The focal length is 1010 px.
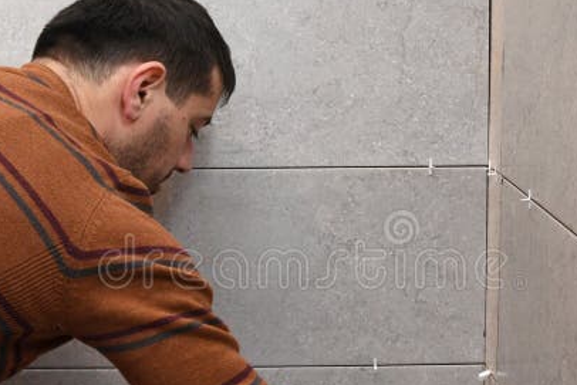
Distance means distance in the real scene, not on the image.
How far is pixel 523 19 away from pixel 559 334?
19.5 inches

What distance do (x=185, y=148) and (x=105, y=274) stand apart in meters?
0.41

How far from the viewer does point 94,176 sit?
44.5 inches

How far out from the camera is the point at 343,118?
1.84 metres

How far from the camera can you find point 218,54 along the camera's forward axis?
1.44 meters

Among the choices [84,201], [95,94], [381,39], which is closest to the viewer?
[84,201]

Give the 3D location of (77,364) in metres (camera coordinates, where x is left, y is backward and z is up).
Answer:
(0.40, -1.91, -0.33)

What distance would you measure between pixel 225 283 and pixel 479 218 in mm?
487

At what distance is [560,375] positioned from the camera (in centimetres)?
135

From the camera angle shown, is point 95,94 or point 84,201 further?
point 95,94

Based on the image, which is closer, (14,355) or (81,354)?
(14,355)

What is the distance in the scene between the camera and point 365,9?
5.94ft

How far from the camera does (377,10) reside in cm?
181

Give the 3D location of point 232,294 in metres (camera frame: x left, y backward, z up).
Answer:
(0.10, -1.89, -0.19)

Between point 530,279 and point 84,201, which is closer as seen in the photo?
point 84,201

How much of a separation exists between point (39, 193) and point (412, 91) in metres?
0.90

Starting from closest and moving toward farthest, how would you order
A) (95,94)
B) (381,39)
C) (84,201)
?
1. (84,201)
2. (95,94)
3. (381,39)

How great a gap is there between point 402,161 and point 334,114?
0.15 metres

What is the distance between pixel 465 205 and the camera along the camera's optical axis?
6.09 feet

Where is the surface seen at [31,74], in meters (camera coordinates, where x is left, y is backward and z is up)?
(0.32, -1.28, 0.15)

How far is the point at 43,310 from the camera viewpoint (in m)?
1.12

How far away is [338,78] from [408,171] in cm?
21

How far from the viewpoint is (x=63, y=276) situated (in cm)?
110
